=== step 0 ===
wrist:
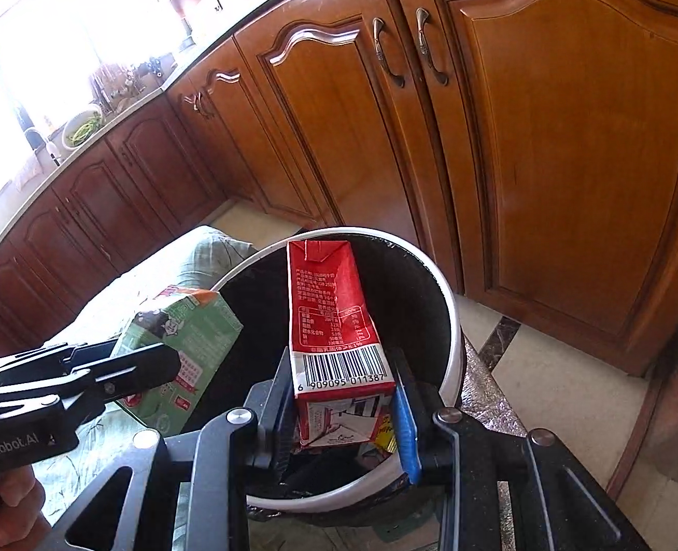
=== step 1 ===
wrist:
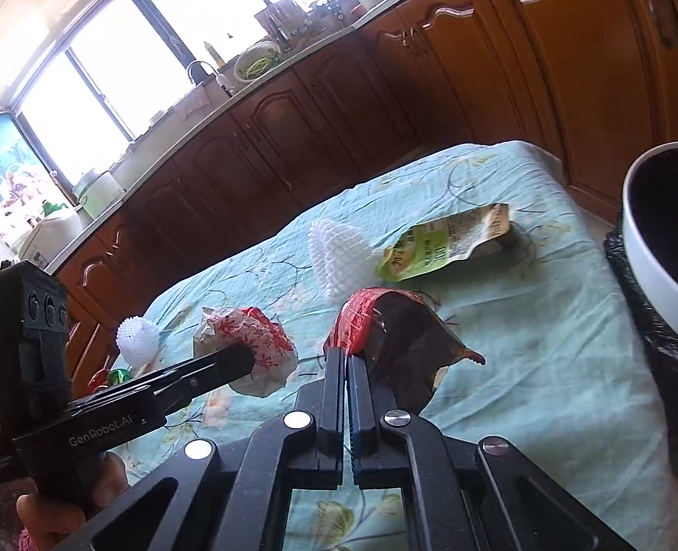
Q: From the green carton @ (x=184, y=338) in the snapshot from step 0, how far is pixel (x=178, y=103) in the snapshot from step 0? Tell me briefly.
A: Around 1.439 m, point to point.
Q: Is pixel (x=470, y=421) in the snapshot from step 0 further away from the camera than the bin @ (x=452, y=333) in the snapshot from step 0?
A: no
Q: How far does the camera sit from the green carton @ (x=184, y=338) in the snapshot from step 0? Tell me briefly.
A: About 0.151 m from the camera.
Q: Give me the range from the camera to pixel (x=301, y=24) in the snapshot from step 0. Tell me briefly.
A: I'd say 0.425 m.
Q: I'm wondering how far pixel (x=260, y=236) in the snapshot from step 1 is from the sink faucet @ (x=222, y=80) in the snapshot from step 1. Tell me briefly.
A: They're about 0.957 m apart.
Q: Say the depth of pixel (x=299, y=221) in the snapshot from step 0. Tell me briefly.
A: 1.122 m.
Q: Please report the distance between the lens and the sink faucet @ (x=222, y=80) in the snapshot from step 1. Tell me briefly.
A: Around 1.495 m.
